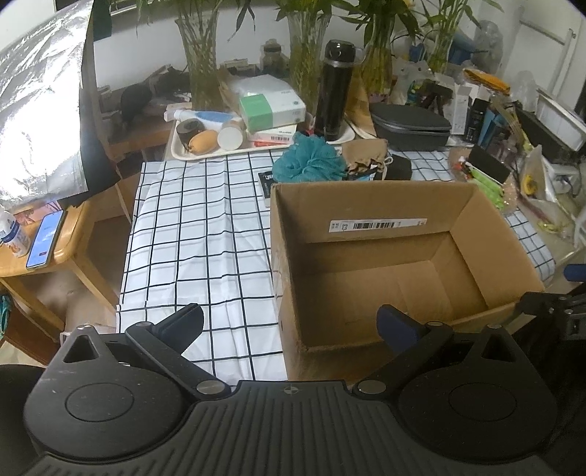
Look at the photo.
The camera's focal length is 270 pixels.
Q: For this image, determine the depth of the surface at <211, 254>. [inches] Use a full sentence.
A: The distance from the camera to the surface at <211, 254> comes out to 17.1 inches.
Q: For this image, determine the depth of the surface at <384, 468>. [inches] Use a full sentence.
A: The distance from the camera to the surface at <384, 468> comes out to 1.3 inches.
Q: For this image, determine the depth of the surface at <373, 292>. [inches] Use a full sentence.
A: The distance from the camera to the surface at <373, 292> comes out to 14.1 inches.
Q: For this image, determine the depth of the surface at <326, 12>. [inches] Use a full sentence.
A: The distance from the camera to the surface at <326, 12> comes out to 17.7 inches.
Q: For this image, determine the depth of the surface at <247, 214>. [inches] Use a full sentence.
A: The distance from the camera to the surface at <247, 214> comes out to 19.7 inches.
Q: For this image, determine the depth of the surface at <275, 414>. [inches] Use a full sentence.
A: The distance from the camera to the surface at <275, 414> comes out to 2.0 inches.
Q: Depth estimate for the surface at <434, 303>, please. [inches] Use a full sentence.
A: From the lens, the surface at <434, 303> is about 13.6 inches away.
